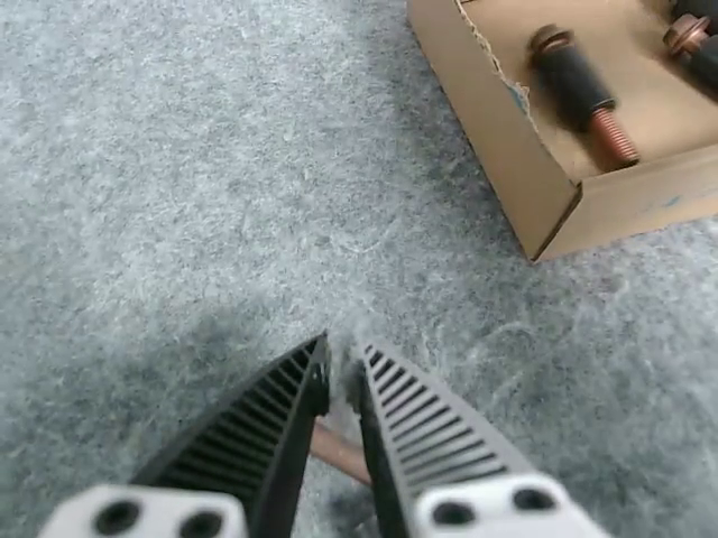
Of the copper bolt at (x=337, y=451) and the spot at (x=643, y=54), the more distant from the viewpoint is the spot at (x=643, y=54).
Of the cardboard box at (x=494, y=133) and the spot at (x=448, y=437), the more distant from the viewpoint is the cardboard box at (x=494, y=133).
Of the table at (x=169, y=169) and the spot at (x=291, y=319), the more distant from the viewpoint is the table at (x=169, y=169).
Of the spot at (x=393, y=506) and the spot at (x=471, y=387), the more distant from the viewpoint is the spot at (x=471, y=387).
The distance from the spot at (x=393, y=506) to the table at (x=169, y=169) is 0.18 m.
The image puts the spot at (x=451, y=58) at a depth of 0.21 m.
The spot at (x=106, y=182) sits 0.22 m from the camera.
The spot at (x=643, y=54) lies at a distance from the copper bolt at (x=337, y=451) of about 0.23 m.
